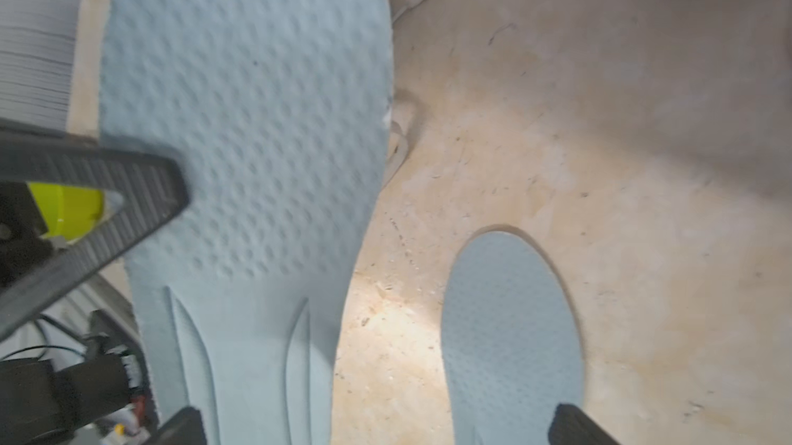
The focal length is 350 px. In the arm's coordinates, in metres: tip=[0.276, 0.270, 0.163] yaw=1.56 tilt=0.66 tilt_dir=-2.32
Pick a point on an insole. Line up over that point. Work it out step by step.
Insole: at (509, 333)
Where the gripper would land: (500, 288)
Error right in the image ≈ 0.006 m
Error up in the image ≈ -0.025 m
Image right, in the arm's axes = (cos(yaw), sin(yaw)) = (cos(1.56), sin(1.56)) = (0.011, 1.000)
Image up, in the arm's axes = (-sin(yaw), cos(yaw)) = (-1.000, 0.011)
Move = error right × image right + error up × image up = 0.006 × (0.011, 1.000) + (-0.025) × (-1.000, 0.011) = (0.025, 0.006) m
Target = tip + move = (0.276, 0.270) + (0.025, 0.006) = (0.301, 0.276) m
Length of the move = √(0.025² + 0.006²) = 0.026 m
Lined up already (within 0.02 m)? 0.026 ≥ 0.02, so no
